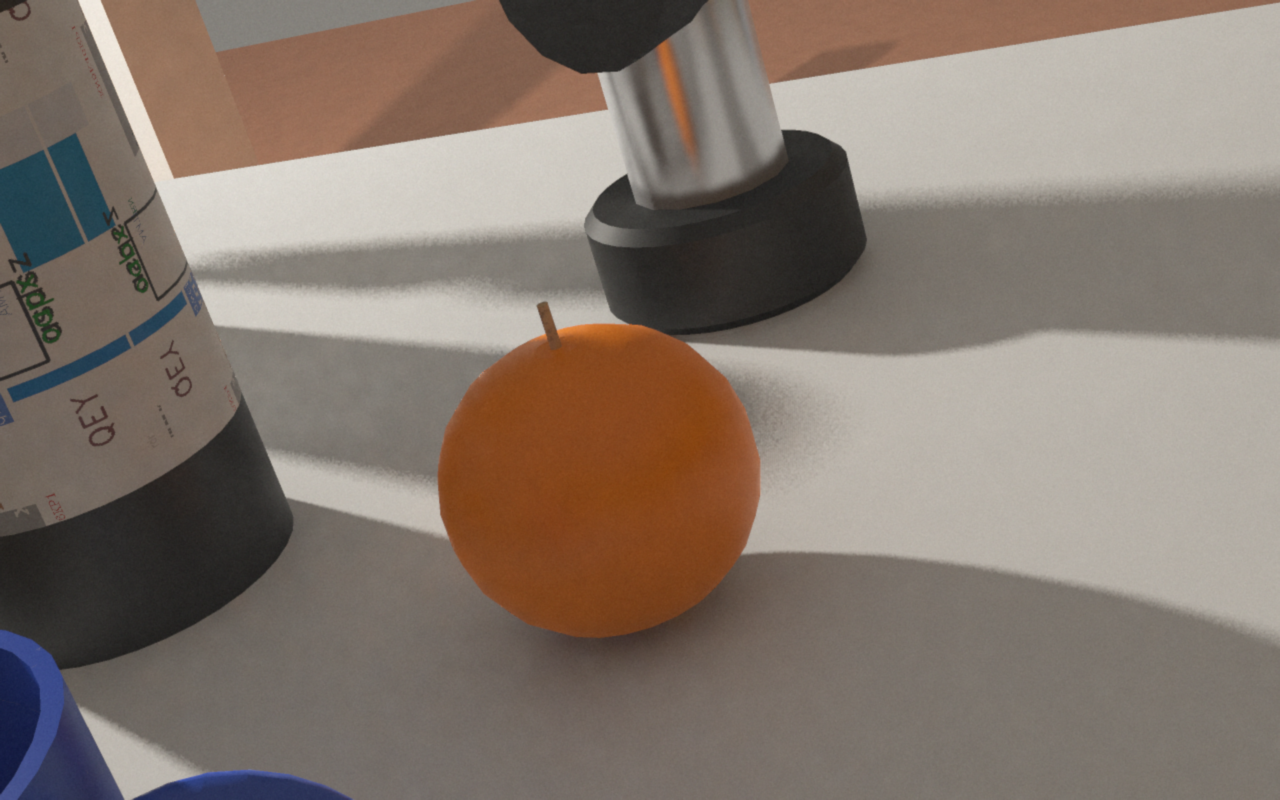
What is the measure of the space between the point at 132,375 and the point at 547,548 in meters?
0.13

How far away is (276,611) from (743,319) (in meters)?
0.16

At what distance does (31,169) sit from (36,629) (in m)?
0.12

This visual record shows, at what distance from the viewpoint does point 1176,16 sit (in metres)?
3.27

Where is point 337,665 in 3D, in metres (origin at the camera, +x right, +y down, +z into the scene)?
(-0.070, 0.062, 0.402)

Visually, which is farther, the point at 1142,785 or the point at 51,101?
the point at 51,101

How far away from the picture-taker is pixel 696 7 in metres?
0.48

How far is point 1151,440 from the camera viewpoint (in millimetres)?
391

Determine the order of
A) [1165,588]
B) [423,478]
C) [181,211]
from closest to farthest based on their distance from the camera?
[1165,588], [423,478], [181,211]

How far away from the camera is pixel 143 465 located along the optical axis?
424 millimetres

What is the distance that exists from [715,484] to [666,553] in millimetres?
17

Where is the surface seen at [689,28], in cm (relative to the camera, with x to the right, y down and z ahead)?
(1.4, -10.5, 49.0)

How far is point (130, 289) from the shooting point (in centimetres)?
41.7

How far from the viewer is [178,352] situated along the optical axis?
0.43 meters

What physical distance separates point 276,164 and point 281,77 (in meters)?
4.46

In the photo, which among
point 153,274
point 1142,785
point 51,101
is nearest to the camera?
point 1142,785

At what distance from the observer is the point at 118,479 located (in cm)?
42.1

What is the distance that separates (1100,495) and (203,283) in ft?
1.43

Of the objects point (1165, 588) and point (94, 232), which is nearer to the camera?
point (1165, 588)

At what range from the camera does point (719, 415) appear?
357 millimetres

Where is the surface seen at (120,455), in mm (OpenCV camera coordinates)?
(-126, 13, 420)

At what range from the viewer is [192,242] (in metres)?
0.77
